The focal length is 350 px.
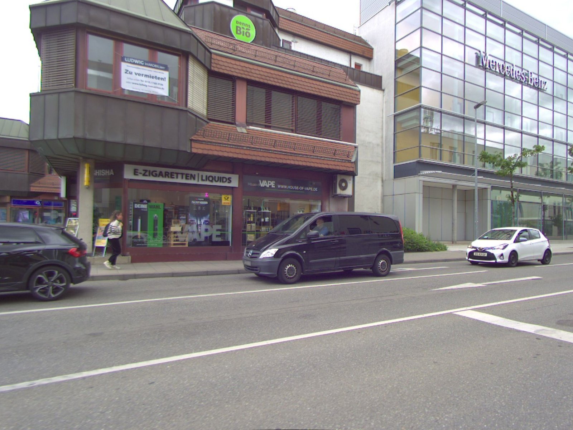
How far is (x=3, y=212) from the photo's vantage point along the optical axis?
93.8ft

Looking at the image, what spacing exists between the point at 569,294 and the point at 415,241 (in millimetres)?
11810

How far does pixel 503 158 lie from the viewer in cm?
2069

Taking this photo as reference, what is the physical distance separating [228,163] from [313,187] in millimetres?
3958

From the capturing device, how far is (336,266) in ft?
32.2

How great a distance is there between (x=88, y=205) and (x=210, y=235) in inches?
161

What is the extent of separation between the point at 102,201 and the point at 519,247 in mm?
19251

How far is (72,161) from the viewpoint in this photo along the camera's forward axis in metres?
12.6

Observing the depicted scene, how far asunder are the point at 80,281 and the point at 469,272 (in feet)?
34.3

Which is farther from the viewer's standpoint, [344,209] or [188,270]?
[344,209]

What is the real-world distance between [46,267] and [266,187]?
8827 millimetres

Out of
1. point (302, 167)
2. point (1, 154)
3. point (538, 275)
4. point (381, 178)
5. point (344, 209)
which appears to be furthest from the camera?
point (1, 154)

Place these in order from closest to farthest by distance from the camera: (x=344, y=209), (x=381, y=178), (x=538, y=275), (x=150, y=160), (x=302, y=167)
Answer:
(x=538, y=275)
(x=150, y=160)
(x=302, y=167)
(x=344, y=209)
(x=381, y=178)

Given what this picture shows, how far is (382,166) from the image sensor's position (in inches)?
998

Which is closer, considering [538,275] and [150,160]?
[538,275]

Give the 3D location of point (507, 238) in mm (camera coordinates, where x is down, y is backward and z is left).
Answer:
(880, -13418, -8552)

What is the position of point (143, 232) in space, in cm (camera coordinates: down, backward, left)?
(56, -1240, 498)

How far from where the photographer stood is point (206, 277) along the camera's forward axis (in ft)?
31.7

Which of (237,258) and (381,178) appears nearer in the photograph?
(237,258)

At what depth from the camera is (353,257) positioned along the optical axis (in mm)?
10092

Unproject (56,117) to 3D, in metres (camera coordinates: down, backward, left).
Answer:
(-2.68, -10.31, 6.60)

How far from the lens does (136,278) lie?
9239mm

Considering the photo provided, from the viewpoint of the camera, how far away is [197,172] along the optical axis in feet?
42.7
